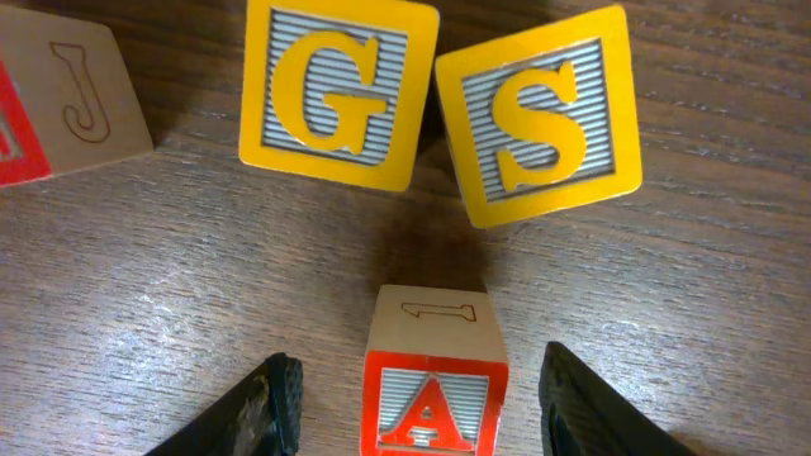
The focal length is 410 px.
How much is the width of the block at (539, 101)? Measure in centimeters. About 3.0 cm
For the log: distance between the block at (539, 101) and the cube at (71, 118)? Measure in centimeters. About 9.1 cm
